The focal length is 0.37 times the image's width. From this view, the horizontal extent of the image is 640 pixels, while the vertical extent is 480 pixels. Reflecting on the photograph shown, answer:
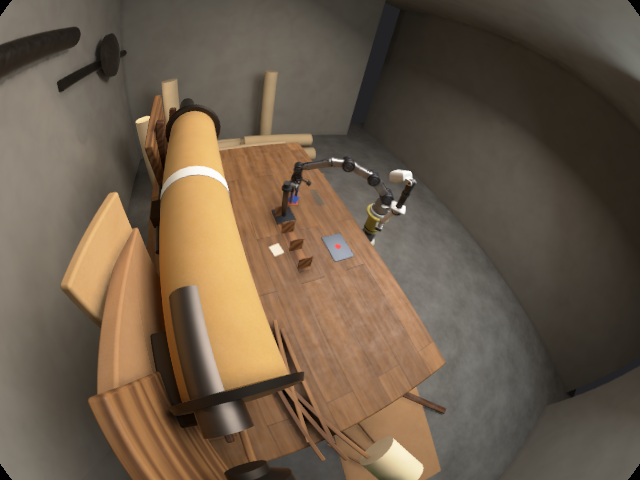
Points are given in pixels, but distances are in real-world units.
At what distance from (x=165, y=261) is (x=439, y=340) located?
2.33 meters

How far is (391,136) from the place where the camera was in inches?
163.92

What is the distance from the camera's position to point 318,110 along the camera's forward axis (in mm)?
3729

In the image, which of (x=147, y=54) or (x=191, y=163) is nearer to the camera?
(x=191, y=163)

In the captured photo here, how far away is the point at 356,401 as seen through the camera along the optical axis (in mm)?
827

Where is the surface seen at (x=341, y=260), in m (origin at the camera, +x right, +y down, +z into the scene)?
(0.119, 0.113, 1.295)

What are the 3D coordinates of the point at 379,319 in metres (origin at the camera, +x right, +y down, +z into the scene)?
(0.297, 0.396, 1.103)

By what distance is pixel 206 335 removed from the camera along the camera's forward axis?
44.5cm

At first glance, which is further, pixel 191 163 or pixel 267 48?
pixel 267 48

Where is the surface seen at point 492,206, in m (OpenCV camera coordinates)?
(2.440, -0.474, 2.687)

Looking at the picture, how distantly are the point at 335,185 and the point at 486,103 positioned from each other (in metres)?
2.53

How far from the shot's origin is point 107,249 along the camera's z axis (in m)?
0.46

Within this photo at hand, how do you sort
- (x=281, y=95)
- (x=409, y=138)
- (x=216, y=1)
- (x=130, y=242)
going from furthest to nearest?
(x=409, y=138) > (x=281, y=95) > (x=216, y=1) > (x=130, y=242)

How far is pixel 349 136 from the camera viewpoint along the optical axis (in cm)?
437.9

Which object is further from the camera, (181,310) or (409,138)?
(409,138)

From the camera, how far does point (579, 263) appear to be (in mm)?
1570

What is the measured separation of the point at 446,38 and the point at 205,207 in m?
4.16

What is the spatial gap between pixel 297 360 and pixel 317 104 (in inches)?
155.37

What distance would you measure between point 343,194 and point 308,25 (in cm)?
264.7

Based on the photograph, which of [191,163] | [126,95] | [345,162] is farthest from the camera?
[126,95]

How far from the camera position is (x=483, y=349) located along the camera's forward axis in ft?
6.38

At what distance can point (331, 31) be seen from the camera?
2.60 m

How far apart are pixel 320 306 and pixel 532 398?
307.3 cm
